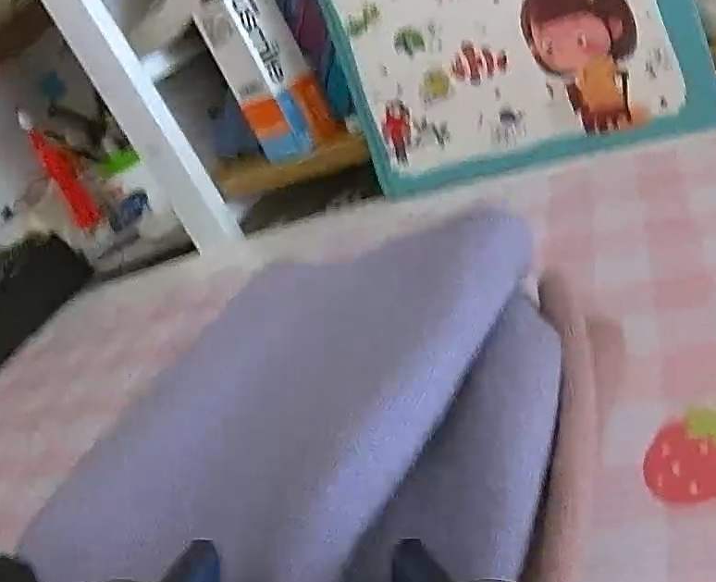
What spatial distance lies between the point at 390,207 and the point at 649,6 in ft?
0.738

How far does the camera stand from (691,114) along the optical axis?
0.383 meters

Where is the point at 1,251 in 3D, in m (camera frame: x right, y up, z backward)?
(-0.389, 0.054, -0.692)

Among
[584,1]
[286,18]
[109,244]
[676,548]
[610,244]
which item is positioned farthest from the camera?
[109,244]

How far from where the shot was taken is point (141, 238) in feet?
2.363

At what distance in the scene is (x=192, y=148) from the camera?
577 millimetres

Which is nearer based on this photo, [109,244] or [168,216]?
[168,216]

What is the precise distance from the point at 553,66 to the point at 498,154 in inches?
2.80

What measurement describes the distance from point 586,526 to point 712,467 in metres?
0.044

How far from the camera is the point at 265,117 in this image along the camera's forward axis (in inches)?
21.16

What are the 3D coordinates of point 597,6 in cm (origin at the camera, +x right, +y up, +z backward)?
(15.0, 18.0, -38.8)

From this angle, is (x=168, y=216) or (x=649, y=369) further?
(x=168, y=216)

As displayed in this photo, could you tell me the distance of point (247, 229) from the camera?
603 mm

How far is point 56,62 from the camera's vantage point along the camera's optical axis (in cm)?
90.0

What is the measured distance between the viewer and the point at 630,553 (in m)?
0.174

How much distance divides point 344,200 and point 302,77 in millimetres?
106

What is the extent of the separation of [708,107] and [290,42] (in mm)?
320

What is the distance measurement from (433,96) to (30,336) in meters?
0.457

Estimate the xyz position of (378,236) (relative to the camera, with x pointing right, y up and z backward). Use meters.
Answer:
(0.014, 0.036, -0.450)

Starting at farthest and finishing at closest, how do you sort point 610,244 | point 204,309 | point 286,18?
point 286,18, point 204,309, point 610,244

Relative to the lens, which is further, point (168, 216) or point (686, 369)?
point (168, 216)

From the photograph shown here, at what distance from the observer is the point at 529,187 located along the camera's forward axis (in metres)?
0.411

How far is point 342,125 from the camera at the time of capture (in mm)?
564
